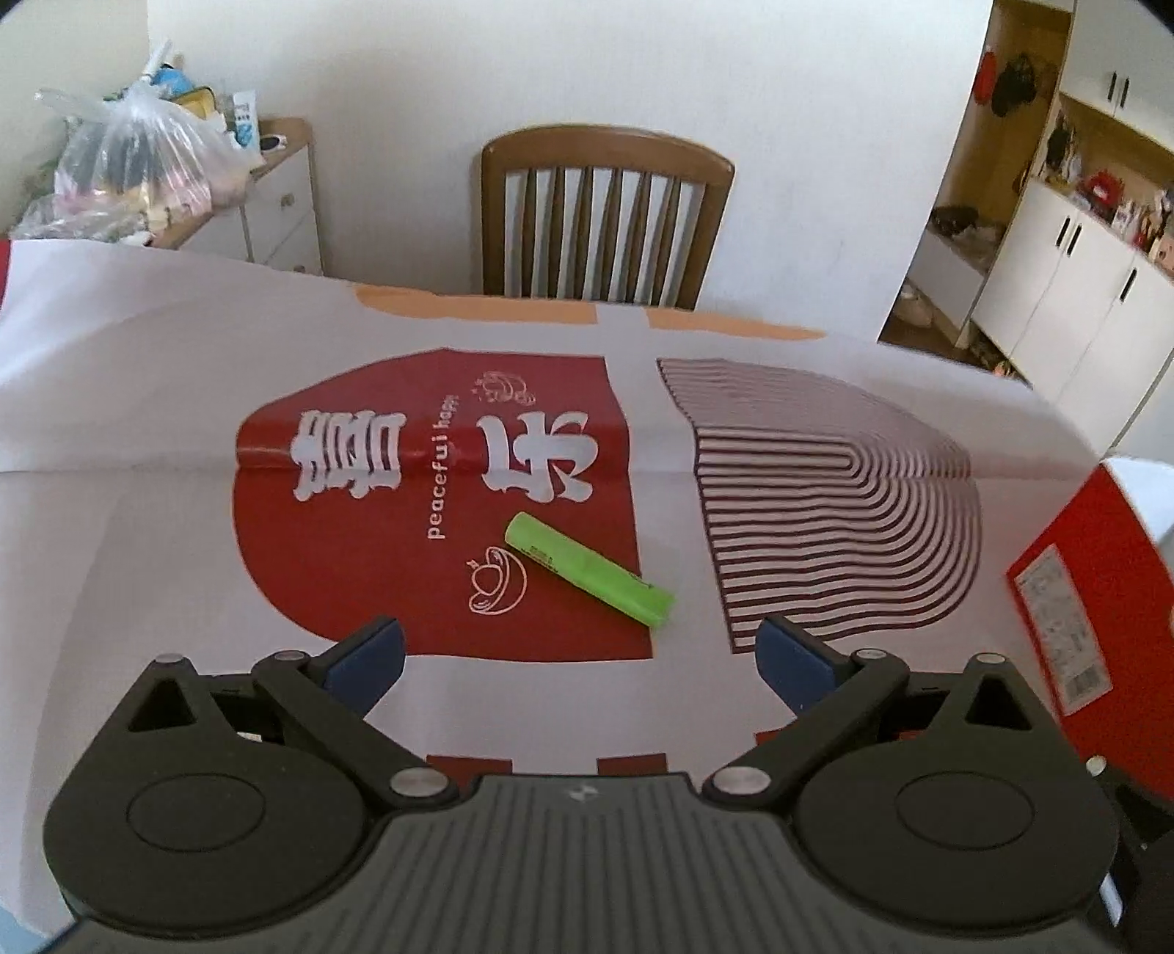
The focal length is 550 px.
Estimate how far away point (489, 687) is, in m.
0.21
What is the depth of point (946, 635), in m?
0.25
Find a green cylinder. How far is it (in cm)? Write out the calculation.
Pixel: (588, 571)
Edges: (508, 526), (668, 616)
Apparent size = √((668 - 508)² + (616 - 526)²) = 184 px
Real size ≈ 8.2 cm
Distance from the camera = focal length · real size / apparent size = 550 · 8.2 / 184 = 24.5 cm
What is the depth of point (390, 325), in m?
0.37
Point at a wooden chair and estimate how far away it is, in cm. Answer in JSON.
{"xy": [604, 219], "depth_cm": 96.1}
